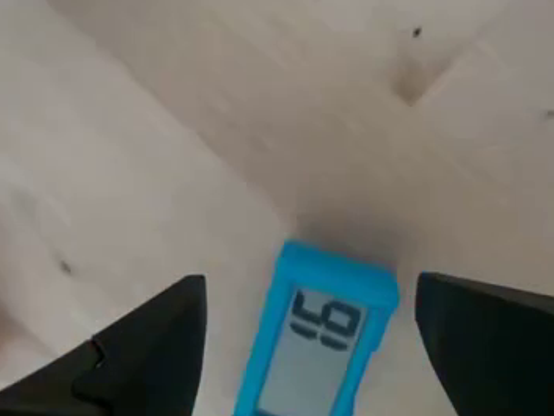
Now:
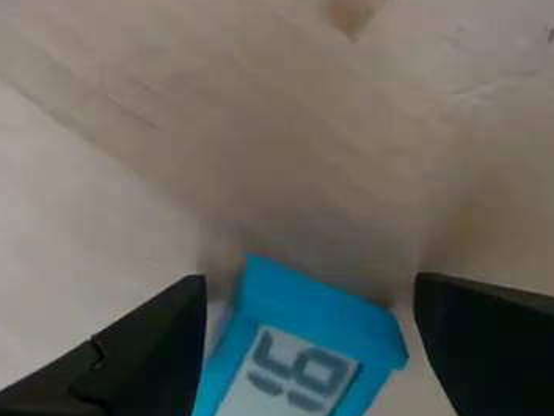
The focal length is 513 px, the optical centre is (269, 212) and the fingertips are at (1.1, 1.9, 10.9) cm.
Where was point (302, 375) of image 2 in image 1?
[328, 322]
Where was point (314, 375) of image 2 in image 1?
[337, 321]
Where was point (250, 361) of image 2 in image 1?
[291, 314]
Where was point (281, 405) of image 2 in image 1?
[317, 347]
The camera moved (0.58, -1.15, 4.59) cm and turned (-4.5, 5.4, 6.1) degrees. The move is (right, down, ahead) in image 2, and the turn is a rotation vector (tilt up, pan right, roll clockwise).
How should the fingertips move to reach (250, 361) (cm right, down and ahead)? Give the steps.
In image 1: (291, 314)
Lens distortion: small
Corrected for the turn = (291, 314) rotated by (4.5, -5.4, -6.1) degrees = (251, 272)
Disparity in y = 272 - 361 = -89 px
Pixels from centre = 272 - 212 = 60 px
Depth = (focal length * move down - pixels from centre * move ahead) / disparity = (513 * (-1.15) - 60 * 4.59) / (-89) = (-589.95 - 275.4) / (-89) = -865.35 / (-89) = 9.7 cm
Right of the camera = (x - centre x) * depth / focal length = (250 - 269) * 9.7 / 513 = -0.4 cm
Down from the camera = (y - centre y) * depth / focal length = (361 - 212) * 9.7 / 513 = 2.8 cm
From the fingertips = (right, down, depth) - fingertips = (-0.4, 2.8, 9.7) - (1.1, 1.9, 10.9) = (-1.5, 0.9, -1.2) cm
Between the fingers? yes
